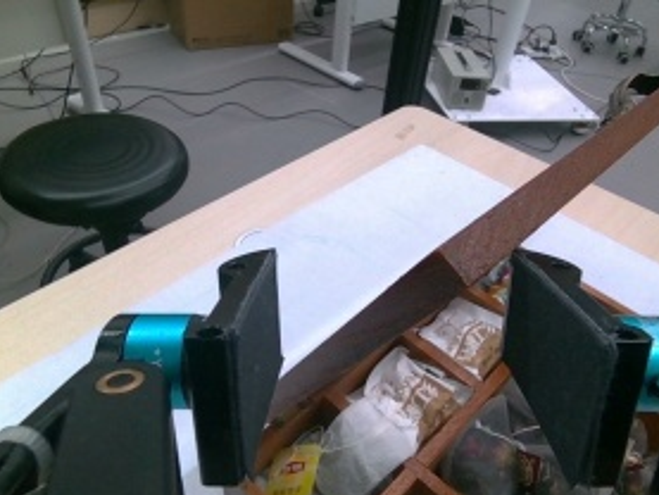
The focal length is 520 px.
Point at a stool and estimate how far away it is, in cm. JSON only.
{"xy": [91, 167], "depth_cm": 87.2}
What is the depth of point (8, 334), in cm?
36.0
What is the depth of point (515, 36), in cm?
204.1
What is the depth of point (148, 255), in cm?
43.0
